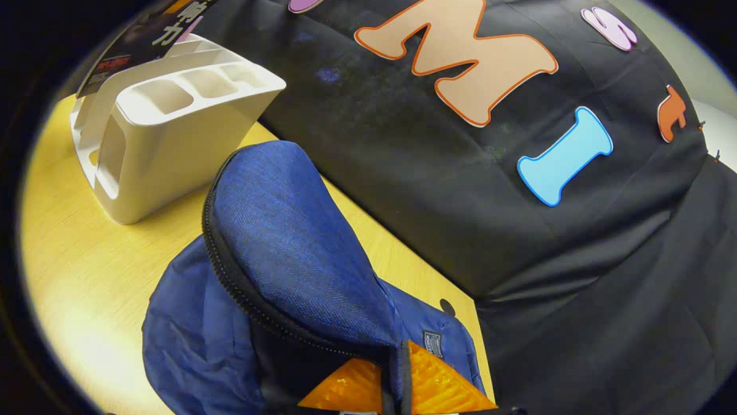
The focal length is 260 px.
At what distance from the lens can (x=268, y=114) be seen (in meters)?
0.58

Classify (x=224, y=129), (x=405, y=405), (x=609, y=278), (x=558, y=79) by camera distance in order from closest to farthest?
(x=405, y=405)
(x=224, y=129)
(x=558, y=79)
(x=609, y=278)

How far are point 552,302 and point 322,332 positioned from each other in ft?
2.80

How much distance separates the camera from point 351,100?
1.750 ft

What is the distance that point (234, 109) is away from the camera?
0.24 meters

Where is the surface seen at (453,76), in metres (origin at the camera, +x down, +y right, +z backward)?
(-0.330, 0.169, -0.464)

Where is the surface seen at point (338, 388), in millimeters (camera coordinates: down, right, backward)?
(83, -16, -80)

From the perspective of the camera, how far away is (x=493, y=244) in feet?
1.99

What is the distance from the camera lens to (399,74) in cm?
48.7

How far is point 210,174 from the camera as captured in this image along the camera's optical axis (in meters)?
0.31

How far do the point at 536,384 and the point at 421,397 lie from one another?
2.890 feet

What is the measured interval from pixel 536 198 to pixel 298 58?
70.4cm

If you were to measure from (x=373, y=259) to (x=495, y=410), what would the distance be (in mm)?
456

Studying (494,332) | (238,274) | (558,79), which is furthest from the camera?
(494,332)

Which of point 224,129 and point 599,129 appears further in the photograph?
point 599,129

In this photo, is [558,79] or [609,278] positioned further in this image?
[609,278]

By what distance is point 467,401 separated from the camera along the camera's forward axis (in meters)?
0.07

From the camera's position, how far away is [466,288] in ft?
2.24

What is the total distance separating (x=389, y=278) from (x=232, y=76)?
0.49 metres

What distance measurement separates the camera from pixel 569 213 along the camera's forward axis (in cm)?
52.5

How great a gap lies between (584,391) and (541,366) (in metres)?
0.21

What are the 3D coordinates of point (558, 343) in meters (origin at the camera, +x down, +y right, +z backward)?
(0.492, 0.611, -0.539)
